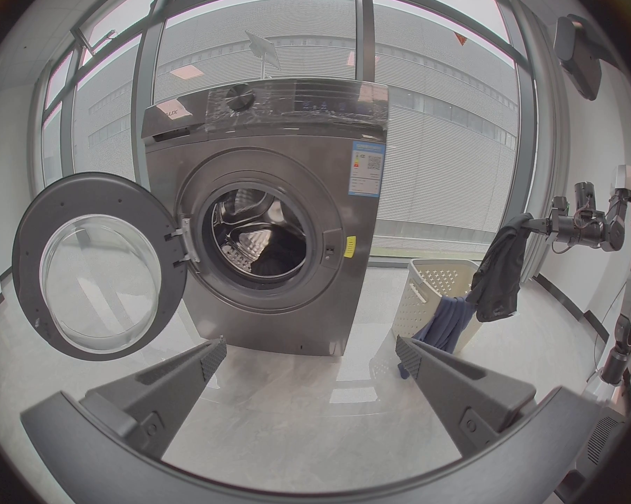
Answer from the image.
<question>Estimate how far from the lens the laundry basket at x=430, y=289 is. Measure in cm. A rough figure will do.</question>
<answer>51 centimeters</answer>
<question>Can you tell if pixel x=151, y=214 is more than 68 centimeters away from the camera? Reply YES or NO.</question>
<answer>NO</answer>
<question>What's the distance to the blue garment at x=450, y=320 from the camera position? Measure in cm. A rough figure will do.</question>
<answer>45 centimeters</answer>
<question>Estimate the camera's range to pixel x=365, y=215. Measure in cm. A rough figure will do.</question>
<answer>39 centimeters</answer>
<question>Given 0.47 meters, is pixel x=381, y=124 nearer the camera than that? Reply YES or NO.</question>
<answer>YES</answer>
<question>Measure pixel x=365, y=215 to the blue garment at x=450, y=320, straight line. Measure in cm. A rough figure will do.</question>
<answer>41 centimeters</answer>
